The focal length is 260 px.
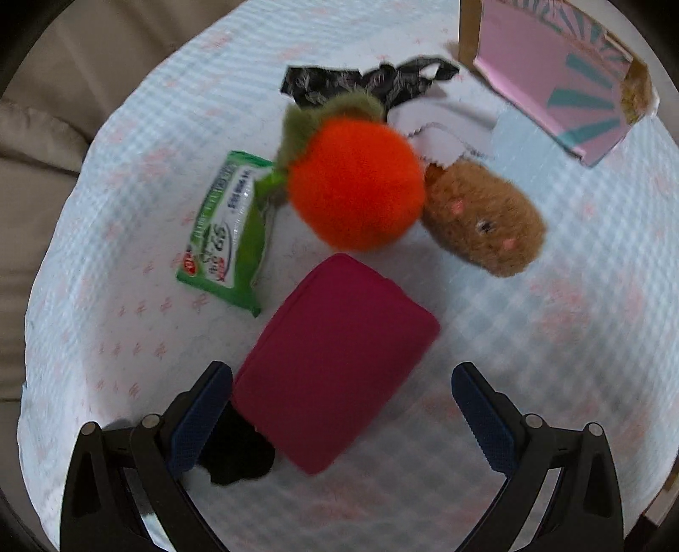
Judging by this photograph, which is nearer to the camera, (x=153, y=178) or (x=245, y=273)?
(x=245, y=273)

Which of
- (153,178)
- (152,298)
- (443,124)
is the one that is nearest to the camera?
(443,124)

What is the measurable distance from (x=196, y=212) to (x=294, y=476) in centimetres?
19.5

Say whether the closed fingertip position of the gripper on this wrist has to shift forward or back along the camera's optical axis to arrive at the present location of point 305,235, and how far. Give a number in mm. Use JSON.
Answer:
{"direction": "forward", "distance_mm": 26}

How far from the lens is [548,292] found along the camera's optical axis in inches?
4.69

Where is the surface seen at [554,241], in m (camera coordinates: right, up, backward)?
(0.140, 0.029, -0.123)

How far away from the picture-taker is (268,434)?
0.393 feet

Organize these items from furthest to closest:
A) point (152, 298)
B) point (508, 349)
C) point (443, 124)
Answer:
point (152, 298) → point (443, 124) → point (508, 349)

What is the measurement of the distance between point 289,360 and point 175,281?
0.359 ft

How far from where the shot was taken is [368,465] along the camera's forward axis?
0.398ft

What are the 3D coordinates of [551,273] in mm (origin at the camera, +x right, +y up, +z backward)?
(132, 8, -121)

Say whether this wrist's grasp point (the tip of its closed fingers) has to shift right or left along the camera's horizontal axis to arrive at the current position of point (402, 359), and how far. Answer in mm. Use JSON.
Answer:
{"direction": "right", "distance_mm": 30}

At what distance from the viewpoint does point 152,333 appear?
16.1cm

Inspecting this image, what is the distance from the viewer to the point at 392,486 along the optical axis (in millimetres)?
116

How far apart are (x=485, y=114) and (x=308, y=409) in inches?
9.06

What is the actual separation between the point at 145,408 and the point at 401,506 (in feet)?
0.664

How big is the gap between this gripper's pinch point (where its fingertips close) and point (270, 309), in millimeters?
52

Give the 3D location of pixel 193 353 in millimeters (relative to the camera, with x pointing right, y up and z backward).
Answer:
(-97, -44, -151)

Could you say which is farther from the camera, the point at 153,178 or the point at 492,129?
the point at 153,178

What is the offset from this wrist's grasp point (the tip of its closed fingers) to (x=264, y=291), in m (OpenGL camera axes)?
(-0.046, 0.034, -0.023)

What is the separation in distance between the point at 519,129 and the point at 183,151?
0.289 m

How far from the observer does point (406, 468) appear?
11.7 cm

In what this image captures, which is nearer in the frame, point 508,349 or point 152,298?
point 508,349

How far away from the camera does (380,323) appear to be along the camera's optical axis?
0.123m

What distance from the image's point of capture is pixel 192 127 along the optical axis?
0.191m

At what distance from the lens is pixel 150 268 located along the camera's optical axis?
0.171 metres

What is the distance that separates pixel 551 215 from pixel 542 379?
0.351ft
